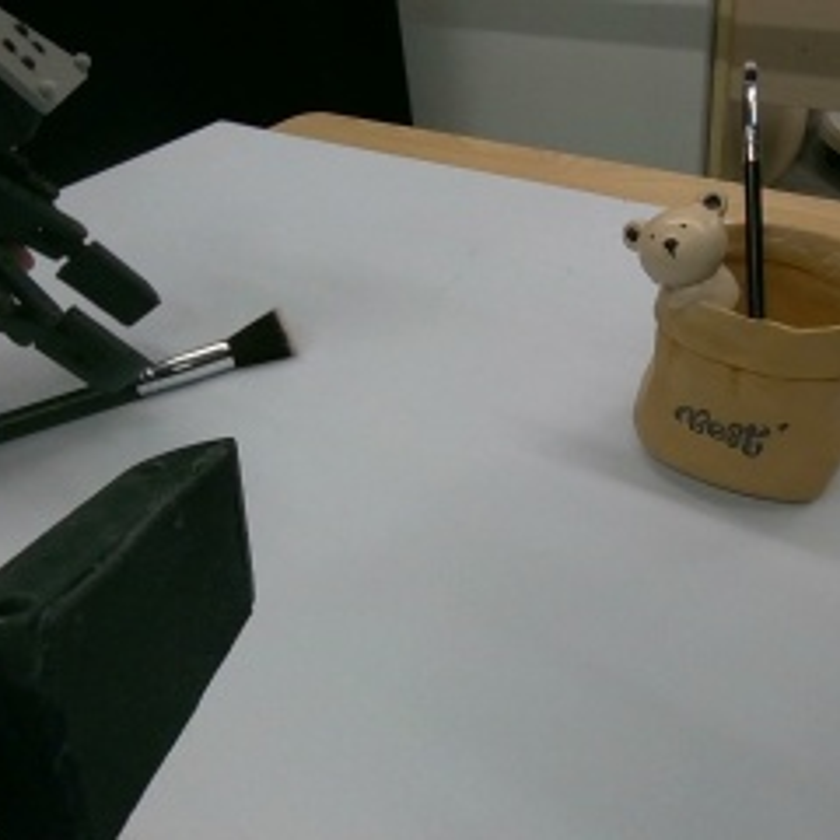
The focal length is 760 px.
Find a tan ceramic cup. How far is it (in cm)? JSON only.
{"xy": [754, 393], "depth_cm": 24.5}
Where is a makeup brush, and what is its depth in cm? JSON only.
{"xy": [260, 344], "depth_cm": 37.4}
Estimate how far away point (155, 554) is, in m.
0.067
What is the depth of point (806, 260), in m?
0.277
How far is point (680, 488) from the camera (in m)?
0.285
